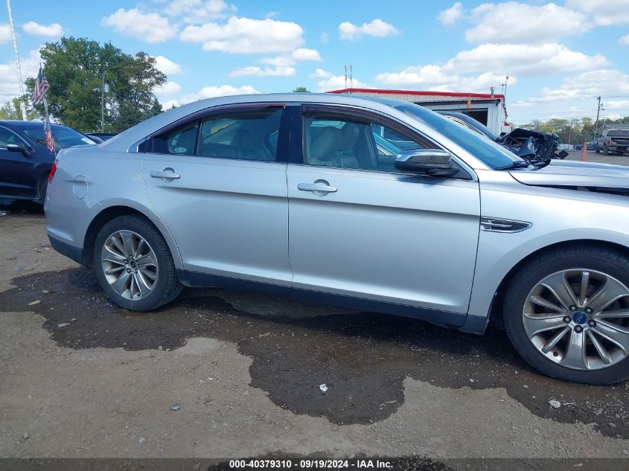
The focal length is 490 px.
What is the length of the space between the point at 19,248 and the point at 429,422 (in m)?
5.77

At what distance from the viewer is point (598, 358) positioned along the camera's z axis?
9.63 feet

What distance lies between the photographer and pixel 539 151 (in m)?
7.46

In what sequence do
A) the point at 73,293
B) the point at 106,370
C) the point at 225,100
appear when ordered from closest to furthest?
1. the point at 106,370
2. the point at 225,100
3. the point at 73,293

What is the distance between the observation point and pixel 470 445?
245 centimetres

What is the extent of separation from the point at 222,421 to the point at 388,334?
154 centimetres

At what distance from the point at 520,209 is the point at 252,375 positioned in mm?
1949

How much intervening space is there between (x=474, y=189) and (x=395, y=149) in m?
0.71

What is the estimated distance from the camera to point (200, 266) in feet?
12.5

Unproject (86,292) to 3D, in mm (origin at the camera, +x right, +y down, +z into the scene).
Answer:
(-2154, 542, 4594)

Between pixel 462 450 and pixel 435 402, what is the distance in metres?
0.42

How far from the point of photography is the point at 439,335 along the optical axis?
12.1ft

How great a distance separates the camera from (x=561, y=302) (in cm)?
291

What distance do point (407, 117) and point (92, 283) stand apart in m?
3.49

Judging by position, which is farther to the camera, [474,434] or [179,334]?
[179,334]

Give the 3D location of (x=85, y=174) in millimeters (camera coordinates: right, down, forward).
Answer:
(-1920, -511, 4066)

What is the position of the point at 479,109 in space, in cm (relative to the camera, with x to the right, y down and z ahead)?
(732, -557, 2150)

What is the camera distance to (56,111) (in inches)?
2810

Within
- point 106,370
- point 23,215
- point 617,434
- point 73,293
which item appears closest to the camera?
point 617,434

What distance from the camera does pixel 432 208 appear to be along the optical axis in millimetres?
3031

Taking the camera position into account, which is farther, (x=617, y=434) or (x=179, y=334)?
(x=179, y=334)

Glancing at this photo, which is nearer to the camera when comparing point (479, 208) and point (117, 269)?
point (479, 208)

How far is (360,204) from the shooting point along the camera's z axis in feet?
10.5
